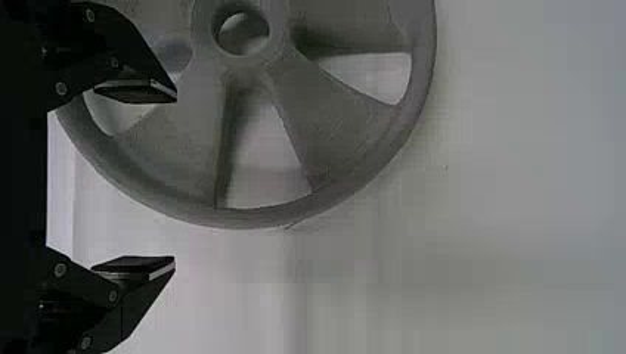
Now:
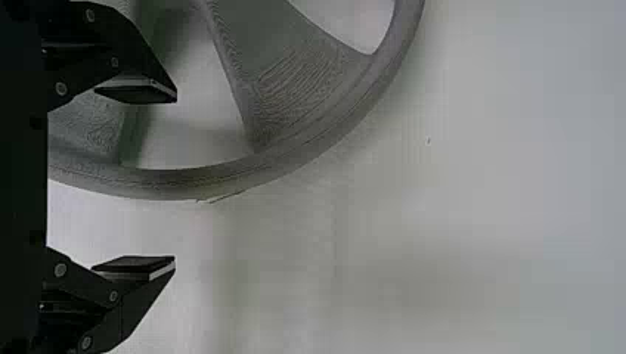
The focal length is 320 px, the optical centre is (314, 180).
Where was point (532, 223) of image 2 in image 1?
[539, 229]
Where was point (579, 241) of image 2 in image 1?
[581, 241]
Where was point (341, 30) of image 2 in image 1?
[371, 88]
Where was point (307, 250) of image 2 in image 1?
[358, 262]
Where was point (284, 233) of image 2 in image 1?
[339, 250]
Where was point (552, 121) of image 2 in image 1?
[551, 143]
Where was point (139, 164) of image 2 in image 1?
[228, 204]
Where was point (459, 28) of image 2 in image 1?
[467, 75]
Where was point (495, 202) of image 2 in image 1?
[506, 214]
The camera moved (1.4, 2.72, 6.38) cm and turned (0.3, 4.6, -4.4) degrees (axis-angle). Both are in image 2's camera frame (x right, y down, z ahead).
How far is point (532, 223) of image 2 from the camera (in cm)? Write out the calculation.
Same point in image 1: (539, 229)
Lens distortion: small
With the camera's turn undone = (539, 229) rotated by (-0.3, -4.6, 4.4) degrees = (499, 244)
Disparity in x = 499 - 532 = -33 px
Pixels from centre = 499 - 314 = 185 px
Depth = (focal length · move right - pixels from centre · move ahead) / disparity = (320 · 1.4 - 185 · 6.38) / (-33) = (448 - 1180.3) / (-33) = -732.3 / (-33) = 22.2 cm
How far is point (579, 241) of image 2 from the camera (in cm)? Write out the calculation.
Same point in image 1: (581, 241)
Lens distortion: small
With the camera's turn undone = (581, 241) rotated by (-0.3, -4.6, 4.4) degrees = (535, 257)
Disparity in x = 535 - 579 = -44 px
Pixels from centre = 535 - 314 = 221 px
Depth = (focal length · move right - pixels from centre · move ahead) / disparity = (320 · 1.4 - 221 · 6.38) / (-44) = (448 - 1409.98) / (-44) = -961.98 / (-44) = 21.9 cm
